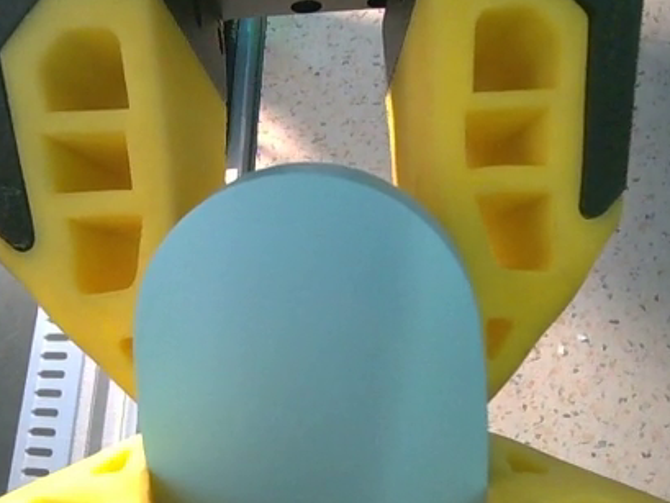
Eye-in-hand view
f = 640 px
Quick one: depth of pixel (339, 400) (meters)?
Approximately 0.071 m.

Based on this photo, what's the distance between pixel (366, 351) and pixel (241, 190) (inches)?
My estimate is 0.9 in.

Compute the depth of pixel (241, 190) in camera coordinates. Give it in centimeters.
That's 7.0 cm.

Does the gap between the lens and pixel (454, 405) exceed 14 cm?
No

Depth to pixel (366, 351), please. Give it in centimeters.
Close to 7.1 cm.

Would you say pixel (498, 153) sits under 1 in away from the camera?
No

